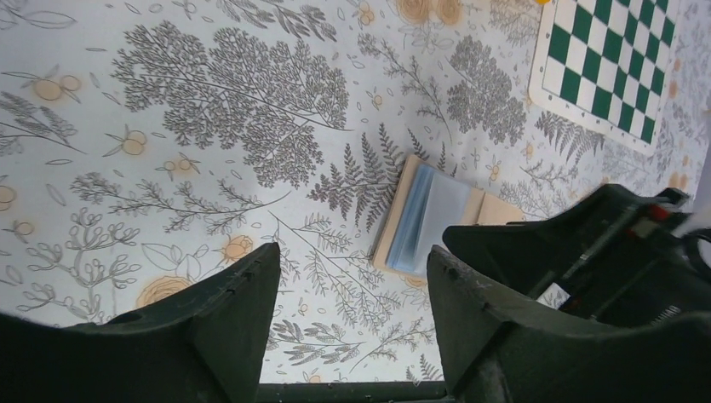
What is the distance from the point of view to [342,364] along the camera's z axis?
31.6 centimetres

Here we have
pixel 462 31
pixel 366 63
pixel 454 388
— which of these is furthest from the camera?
pixel 462 31

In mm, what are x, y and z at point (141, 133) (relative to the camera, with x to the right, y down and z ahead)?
(-129, -41, 221)

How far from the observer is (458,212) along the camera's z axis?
0.350 metres

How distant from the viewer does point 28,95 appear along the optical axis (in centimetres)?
19.3

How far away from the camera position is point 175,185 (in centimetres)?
23.3

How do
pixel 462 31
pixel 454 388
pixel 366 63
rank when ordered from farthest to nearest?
pixel 462 31, pixel 366 63, pixel 454 388

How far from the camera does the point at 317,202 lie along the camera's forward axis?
28.5 centimetres

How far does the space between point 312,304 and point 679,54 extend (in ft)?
2.278

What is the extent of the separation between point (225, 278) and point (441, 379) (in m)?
0.351

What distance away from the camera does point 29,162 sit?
0.643 ft

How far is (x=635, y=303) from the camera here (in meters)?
0.184

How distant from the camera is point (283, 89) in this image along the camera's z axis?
26.2 cm

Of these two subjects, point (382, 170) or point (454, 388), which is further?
point (382, 170)

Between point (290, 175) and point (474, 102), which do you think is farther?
point (474, 102)

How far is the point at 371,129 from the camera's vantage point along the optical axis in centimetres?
30.3

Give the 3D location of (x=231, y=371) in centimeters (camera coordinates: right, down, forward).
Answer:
(-3.2, 4.4, 9.3)

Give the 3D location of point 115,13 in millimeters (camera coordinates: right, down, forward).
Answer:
(-137, -107, 208)

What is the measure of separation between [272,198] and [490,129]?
238 mm

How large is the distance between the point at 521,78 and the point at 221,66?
309 millimetres

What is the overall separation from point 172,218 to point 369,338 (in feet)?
0.643

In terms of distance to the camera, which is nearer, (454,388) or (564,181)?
(454,388)

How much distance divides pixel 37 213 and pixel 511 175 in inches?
15.84
